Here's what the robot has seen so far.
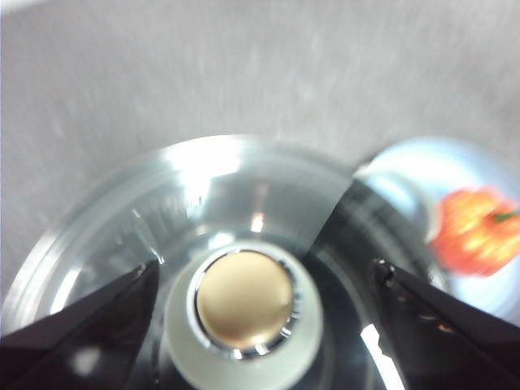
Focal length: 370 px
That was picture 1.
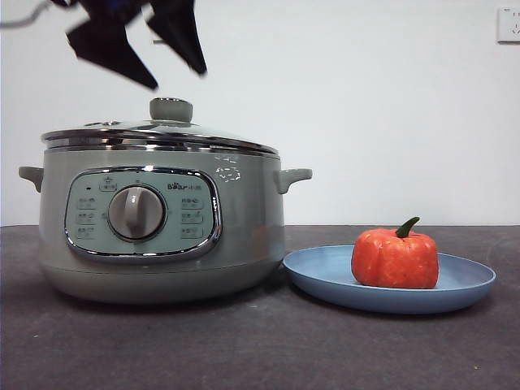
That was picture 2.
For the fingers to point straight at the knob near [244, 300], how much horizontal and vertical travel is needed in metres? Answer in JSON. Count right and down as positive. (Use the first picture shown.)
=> {"right_m": -0.01, "down_m": 0.02}
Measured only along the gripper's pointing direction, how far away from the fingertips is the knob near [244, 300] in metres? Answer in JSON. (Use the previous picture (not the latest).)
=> {"answer_m": 0.01}
